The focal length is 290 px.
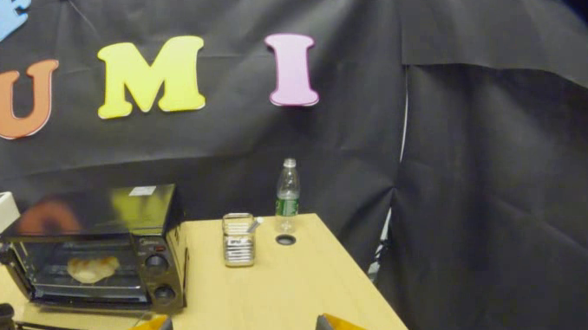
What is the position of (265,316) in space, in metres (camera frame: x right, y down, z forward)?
(-0.039, 0.293, 0.410)

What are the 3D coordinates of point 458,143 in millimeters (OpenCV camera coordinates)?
(562, -111, 825)

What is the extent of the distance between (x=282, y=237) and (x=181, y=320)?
14.35 inches

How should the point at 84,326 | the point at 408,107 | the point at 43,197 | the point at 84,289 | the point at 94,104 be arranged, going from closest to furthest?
the point at 84,326 → the point at 84,289 → the point at 43,197 → the point at 94,104 → the point at 408,107

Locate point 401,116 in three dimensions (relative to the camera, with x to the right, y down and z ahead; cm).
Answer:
(45.1, -24.2, 108.4)

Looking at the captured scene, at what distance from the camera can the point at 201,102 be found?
33.91 inches

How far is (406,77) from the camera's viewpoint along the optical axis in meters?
1.07

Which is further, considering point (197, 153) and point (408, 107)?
point (408, 107)

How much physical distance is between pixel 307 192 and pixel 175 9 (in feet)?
2.98

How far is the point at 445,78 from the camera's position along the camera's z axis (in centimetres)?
85.8

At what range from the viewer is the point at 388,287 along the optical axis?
1044mm

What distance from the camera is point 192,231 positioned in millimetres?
691

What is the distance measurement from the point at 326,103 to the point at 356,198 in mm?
429

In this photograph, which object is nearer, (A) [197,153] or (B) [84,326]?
(B) [84,326]

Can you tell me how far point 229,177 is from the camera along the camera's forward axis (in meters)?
0.91

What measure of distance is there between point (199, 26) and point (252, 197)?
0.72 m

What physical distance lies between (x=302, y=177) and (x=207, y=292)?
61.5cm

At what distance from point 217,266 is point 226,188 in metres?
0.41

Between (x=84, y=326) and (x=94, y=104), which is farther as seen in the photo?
(x=94, y=104)

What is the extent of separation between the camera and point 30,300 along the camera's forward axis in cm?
28.5

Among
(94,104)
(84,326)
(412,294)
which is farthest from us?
(412,294)

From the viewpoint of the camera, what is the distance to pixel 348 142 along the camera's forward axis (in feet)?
3.39

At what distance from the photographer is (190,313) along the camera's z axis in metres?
0.39
